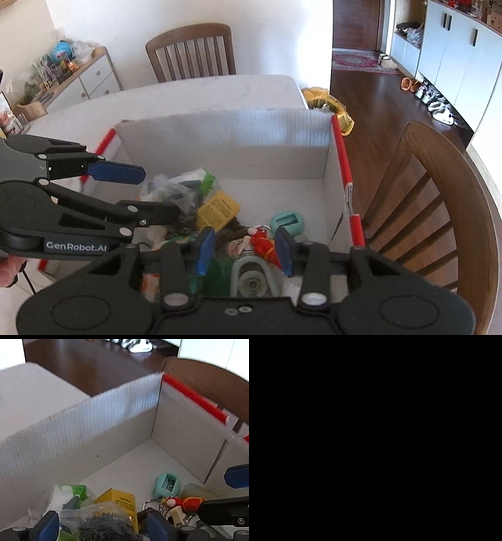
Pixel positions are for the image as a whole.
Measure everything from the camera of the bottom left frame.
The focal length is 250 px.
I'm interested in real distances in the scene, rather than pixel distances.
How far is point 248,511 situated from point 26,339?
8.352ft

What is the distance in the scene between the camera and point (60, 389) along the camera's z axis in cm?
43.5

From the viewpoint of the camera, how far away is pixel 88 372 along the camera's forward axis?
6.203 feet

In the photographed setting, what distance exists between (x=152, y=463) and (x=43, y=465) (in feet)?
0.473

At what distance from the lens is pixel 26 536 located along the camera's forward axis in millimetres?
101

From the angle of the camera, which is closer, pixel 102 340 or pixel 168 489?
pixel 168 489

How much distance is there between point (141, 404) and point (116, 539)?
163 millimetres

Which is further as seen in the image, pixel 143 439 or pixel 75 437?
pixel 143 439

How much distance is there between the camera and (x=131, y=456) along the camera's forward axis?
0.335 meters

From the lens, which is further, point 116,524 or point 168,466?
point 168,466

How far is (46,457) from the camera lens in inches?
9.39

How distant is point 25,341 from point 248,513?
252.7 centimetres

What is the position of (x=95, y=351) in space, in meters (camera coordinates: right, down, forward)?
(-0.247, -0.789, 2.158)

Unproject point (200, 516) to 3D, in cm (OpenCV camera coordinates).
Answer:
(5.3, 5.2, 16.7)

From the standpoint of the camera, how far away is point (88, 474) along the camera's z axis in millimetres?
305

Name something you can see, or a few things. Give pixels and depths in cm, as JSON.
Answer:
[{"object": "seed bag", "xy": [106, 535], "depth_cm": 18.2}, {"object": "cardboard box", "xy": [106, 419], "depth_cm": 27.1}]

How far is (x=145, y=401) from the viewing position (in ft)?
0.971

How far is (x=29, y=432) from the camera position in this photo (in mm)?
208
